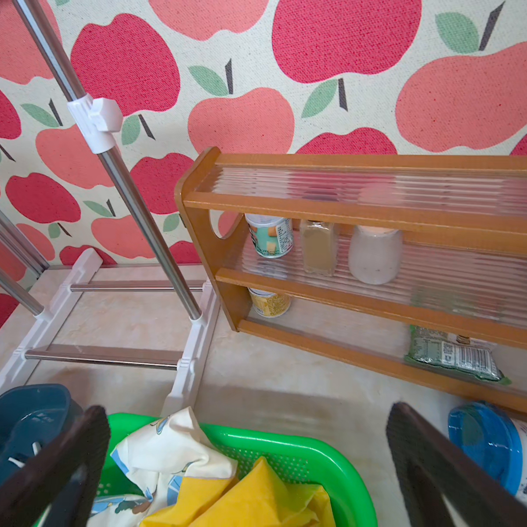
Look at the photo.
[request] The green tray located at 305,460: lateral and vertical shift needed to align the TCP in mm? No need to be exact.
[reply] To point right at the green tray located at 305,460, I need to shift 68 mm right and 261 mm down.
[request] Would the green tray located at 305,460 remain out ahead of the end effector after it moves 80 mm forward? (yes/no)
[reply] Yes.
